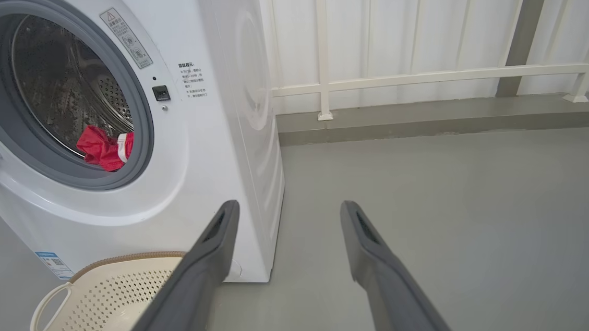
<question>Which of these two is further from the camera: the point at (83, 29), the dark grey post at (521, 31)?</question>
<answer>The dark grey post at (521, 31).</answer>
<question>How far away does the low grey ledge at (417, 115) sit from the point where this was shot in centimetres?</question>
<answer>122.9 centimeters.</answer>
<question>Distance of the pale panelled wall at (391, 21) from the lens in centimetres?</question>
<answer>115.8 centimeters.</answer>
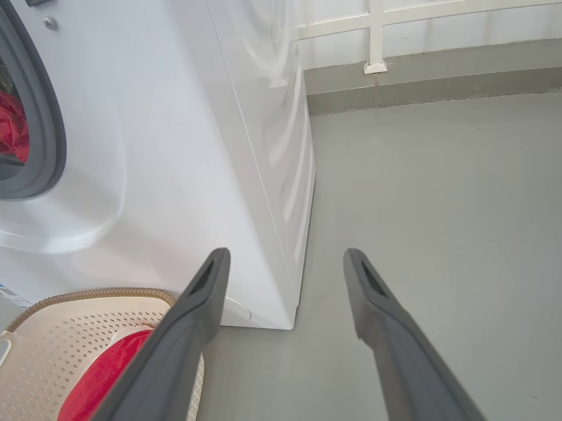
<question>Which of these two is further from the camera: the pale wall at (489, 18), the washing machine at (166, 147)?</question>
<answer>The pale wall.</answer>
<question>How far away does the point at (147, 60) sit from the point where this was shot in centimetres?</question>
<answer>18.4 centimeters.</answer>
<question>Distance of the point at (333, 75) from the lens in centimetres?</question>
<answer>105.0 centimeters.</answer>
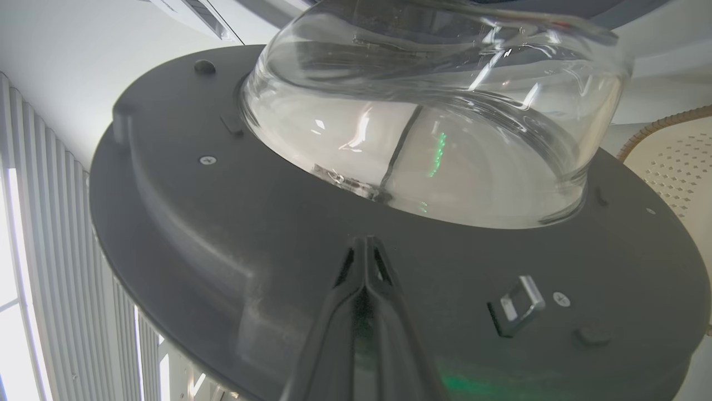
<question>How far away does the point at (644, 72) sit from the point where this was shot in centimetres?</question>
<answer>27.7 centimeters.</answer>
